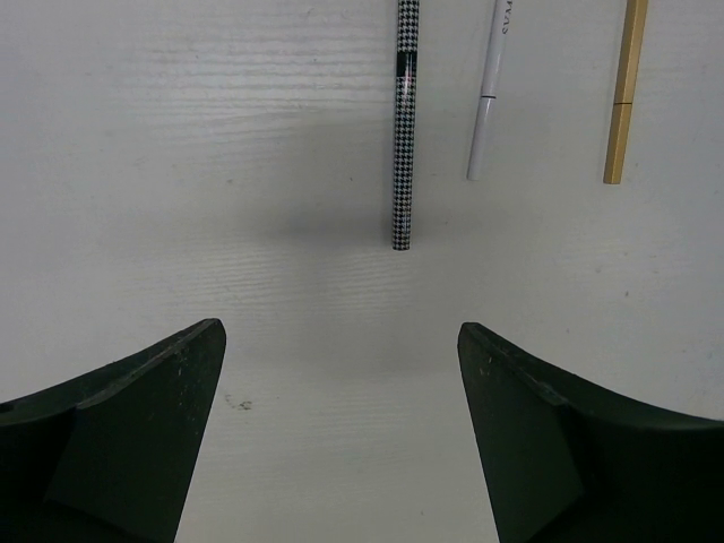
Quick one: depth of the spot at pixel 20,507?
[A] 0.033 metres [B] 0.017 metres [C] 0.064 metres
-> C
Work out how far the spot at pixel 525,183 is from the camera's viewpoint.
[A] 0.229 metres [B] 0.397 metres [C] 0.132 metres [D] 0.076 metres
-> A
how far the spot at pixel 51,190 from the spot at pixel 580,89
[A] 0.122 metres [B] 0.264 metres
-> B
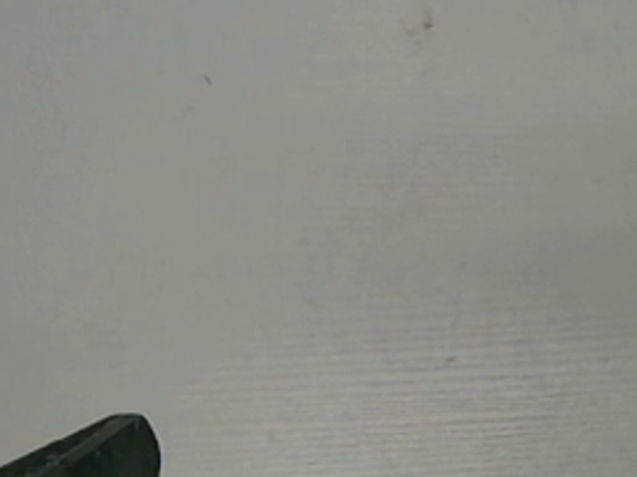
Quick one: depth of the spot at pixel 144,144?
[A] 0.753 metres [B] 0.234 metres [C] 1.352 metres [D] 0.420 metres
-> D
Work out how far the spot at pixel 448,332 is from the camera's viewpoint.
[A] 0.186 metres [B] 0.372 metres [C] 0.745 metres [D] 1.489 metres
-> B
how far the spot at pixel 144,144 from the spot at pixel 462,35
[A] 0.421 metres [B] 0.140 metres [C] 0.243 metres
-> B
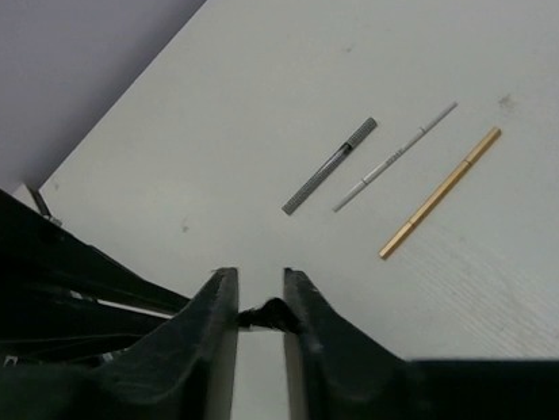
Quick one: depth of the spot at pixel 307,159?
[A] 0.264 metres [B] 0.564 metres [C] 0.123 metres [D] 0.058 metres
-> B
Work out how far the spot at pixel 494,132 is from the camera's viewpoint.
[A] 1.958 metres [B] 0.959 metres [C] 0.230 metres [D] 0.470 metres
-> D
how far the spot at pixel 307,159 from the spot at pixel 494,132
[A] 0.119 metres [B] 0.184 metres
-> B
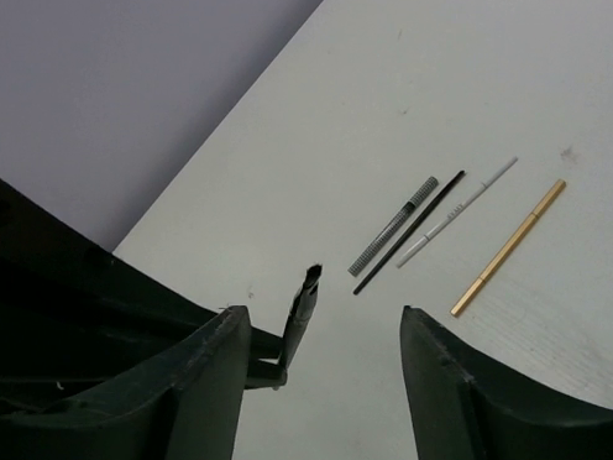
Quick one: depth of the spot at pixel 451,366?
[A] 0.043 metres [B] 0.192 metres [C] 0.405 metres [D] 0.091 metres
-> D
Work out how far the spot at pixel 577,19 is from the camera's viewpoint.
[A] 0.947 metres [B] 0.492 metres [C] 0.255 metres [D] 1.825 metres
-> B
how far the spot at pixel 215,89 from the spot at pixel 62,32
[A] 0.221 metres [B] 0.433 metres
-> A
